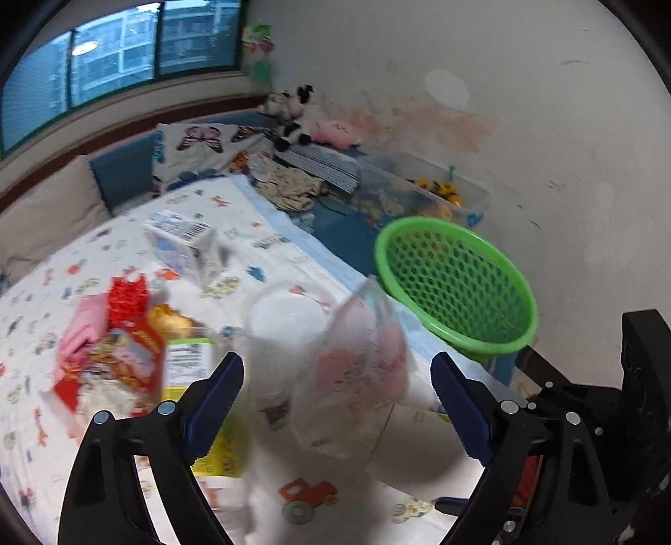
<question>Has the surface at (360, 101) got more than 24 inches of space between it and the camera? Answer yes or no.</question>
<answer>Yes</answer>
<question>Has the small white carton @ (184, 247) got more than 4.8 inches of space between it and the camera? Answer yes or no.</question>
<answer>Yes</answer>
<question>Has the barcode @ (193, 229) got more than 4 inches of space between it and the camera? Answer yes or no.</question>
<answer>Yes</answer>
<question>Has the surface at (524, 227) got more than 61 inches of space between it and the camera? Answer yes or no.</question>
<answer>No</answer>
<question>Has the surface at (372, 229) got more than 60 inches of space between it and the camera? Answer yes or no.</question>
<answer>No</answer>
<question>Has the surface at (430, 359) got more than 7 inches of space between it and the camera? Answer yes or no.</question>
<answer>Yes</answer>
